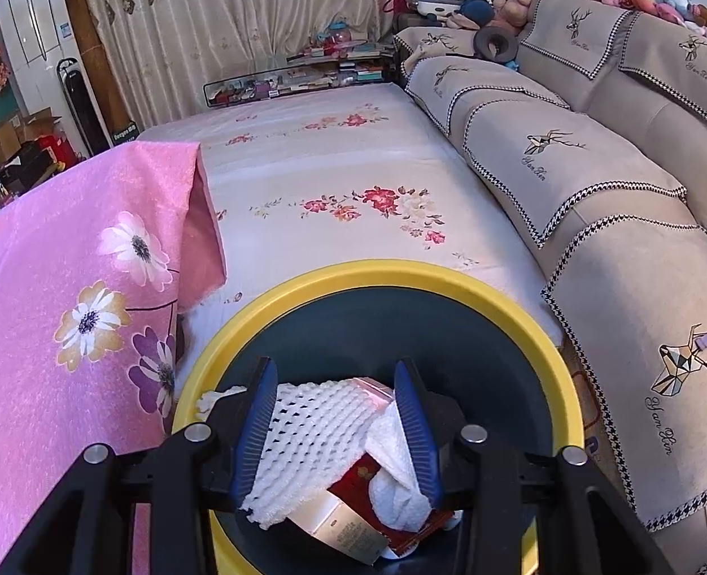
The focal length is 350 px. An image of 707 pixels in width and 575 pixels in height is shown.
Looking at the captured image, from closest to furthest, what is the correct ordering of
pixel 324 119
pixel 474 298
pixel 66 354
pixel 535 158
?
1. pixel 66 354
2. pixel 474 298
3. pixel 535 158
4. pixel 324 119

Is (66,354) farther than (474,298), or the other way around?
(474,298)

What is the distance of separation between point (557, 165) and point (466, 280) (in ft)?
2.333

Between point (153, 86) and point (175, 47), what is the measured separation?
36.1 cm

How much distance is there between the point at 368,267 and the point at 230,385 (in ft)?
0.400

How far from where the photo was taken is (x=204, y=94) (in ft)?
7.243

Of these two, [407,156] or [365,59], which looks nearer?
[407,156]

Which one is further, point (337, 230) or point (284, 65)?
point (284, 65)

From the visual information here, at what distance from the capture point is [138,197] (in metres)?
0.260

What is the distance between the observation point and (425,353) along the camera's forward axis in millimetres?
270

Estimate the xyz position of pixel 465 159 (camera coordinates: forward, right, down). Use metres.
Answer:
(1.177, 0.416, -0.470)

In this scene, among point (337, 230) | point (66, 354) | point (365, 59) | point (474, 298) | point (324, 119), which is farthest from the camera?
point (365, 59)

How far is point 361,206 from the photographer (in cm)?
108.2

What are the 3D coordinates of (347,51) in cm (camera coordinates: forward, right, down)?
(195.8, -2.2, -159.3)

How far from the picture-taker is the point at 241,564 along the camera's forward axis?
0.408 feet

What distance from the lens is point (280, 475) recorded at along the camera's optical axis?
0.179m

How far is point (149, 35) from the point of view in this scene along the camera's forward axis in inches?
67.67

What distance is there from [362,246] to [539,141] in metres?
0.582

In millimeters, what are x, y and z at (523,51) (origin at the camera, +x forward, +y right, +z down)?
(1333, 906, -1211)

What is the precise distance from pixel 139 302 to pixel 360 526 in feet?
0.707

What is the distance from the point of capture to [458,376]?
0.857 feet

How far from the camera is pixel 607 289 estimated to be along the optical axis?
533 mm

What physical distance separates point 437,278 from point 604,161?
31.70 inches
